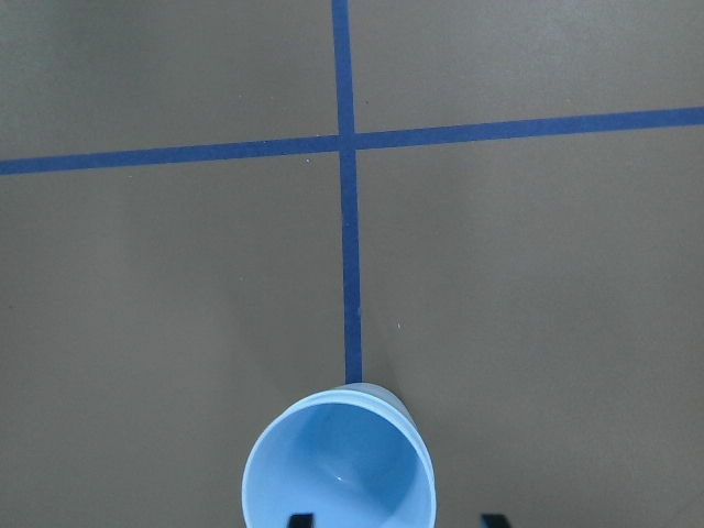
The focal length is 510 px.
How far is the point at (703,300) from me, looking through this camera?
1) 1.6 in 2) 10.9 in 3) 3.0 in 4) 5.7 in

2

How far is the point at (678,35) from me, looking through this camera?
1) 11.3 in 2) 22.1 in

1

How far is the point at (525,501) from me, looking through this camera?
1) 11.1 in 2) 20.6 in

1

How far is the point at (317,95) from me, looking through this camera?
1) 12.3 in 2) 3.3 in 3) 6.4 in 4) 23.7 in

1

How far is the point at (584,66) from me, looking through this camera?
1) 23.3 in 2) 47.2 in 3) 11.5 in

3

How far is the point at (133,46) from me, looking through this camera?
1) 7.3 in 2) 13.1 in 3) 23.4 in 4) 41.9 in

2

